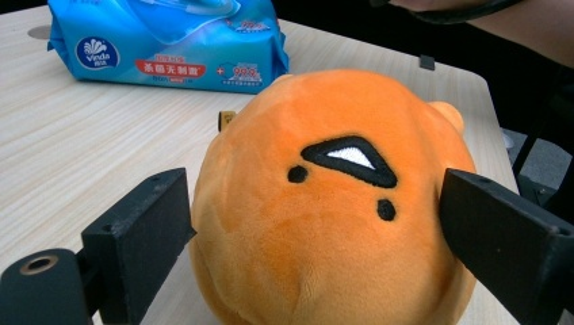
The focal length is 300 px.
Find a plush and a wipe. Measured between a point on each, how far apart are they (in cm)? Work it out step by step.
Plush: pixel (320, 249), depth ≈ 7.8 cm
Wipe: pixel (194, 44), depth ≈ 25.6 cm
Offset in the image plane ≈ 15.6 cm
Depth offset = 25.6 − 7.8 = 17.8 cm
Straight-line distance = √(offset in the image plane² + depth offset²) = √(15.6² + 17.8²) = 23.7 cm
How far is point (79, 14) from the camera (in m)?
0.24
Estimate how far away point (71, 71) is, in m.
0.27
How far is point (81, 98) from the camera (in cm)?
25.9
